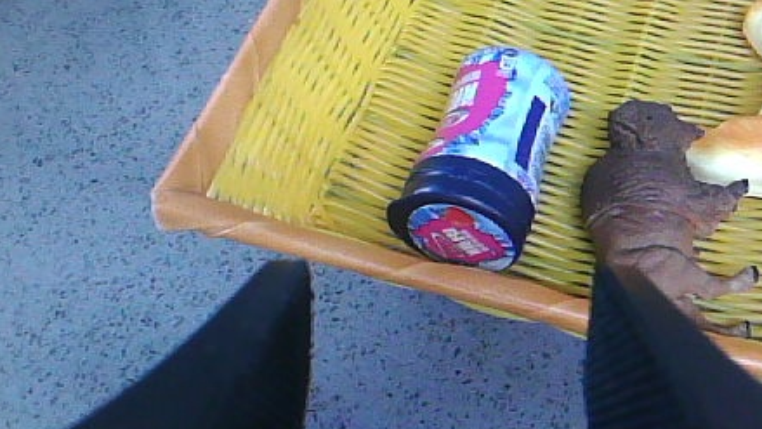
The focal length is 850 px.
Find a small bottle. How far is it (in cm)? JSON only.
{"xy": [466, 207], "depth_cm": 28.6}
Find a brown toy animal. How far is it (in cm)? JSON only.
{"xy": [648, 211], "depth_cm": 31.2}
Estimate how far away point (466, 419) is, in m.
0.299
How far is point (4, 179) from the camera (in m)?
0.351
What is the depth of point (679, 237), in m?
0.310
